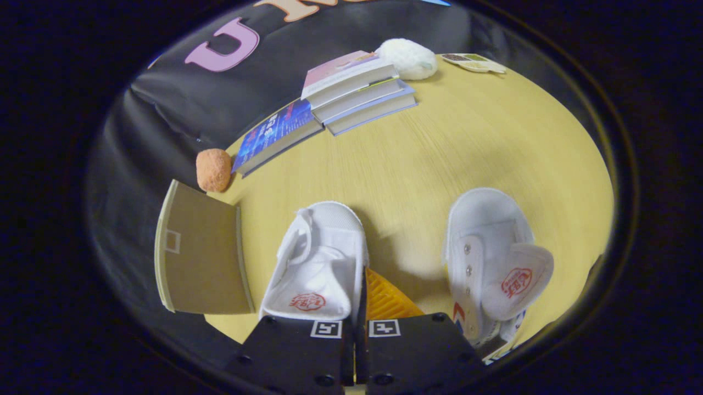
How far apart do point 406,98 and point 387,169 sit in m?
0.160

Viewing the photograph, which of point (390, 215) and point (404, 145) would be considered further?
point (404, 145)

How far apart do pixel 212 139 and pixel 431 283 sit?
3.276 feet

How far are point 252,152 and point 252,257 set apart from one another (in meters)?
0.268

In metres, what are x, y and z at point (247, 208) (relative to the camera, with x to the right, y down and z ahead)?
(-0.224, 0.008, 0.329)

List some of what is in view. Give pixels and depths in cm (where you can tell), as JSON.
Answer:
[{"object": "box", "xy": [200, 258]}, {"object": "small card", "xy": [475, 63]}, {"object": "blue book", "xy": [274, 134], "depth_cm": 33.8}, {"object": "orange ball", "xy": [213, 169], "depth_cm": 37.4}]

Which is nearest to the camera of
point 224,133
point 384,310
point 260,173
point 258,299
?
point 384,310

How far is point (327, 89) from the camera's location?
229mm

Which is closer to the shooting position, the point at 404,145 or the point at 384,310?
the point at 384,310

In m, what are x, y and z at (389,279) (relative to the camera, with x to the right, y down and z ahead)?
(0.036, 0.092, 0.176)

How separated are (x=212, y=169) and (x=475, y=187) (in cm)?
57.6

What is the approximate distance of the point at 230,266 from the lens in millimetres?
245

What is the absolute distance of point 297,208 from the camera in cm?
26.8

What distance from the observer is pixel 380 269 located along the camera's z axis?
0.184 meters

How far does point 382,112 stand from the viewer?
0.274 metres

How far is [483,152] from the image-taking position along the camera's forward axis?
184 millimetres

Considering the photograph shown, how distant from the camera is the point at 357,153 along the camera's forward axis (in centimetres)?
26.3

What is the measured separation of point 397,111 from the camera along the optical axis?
27.0 cm
